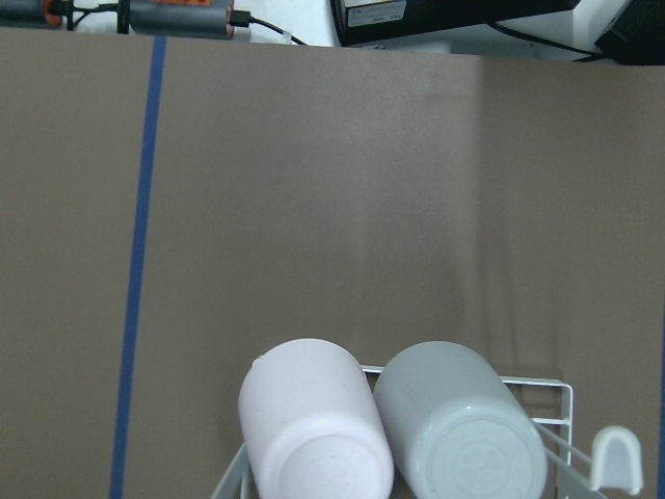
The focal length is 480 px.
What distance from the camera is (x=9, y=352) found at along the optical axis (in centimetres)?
36.1

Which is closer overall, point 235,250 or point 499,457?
point 499,457

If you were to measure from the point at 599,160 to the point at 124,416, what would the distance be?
402mm

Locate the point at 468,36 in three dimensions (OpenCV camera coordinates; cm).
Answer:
(13.1, -20.5, 46.7)

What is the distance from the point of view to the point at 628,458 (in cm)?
19.6

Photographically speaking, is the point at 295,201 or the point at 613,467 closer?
the point at 613,467

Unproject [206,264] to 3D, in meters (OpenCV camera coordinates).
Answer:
(-0.096, 0.012, 0.361)

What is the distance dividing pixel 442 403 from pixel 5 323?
336 mm

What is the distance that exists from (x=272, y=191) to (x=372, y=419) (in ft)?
0.672

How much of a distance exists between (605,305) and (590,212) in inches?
2.71

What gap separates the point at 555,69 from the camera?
36.2 centimetres

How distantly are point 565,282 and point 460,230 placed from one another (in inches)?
3.37

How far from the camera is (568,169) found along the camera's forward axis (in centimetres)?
35.8

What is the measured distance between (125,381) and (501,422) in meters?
0.278

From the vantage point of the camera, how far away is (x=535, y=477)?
0.195m

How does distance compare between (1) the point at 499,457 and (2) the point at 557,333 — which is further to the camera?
(2) the point at 557,333

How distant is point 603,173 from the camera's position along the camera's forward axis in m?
0.357

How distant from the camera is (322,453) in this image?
0.198m

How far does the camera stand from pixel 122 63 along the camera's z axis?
1.214ft

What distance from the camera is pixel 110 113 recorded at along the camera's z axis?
1.210ft

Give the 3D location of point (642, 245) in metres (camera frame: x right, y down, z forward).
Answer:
(0.228, -0.002, 0.354)
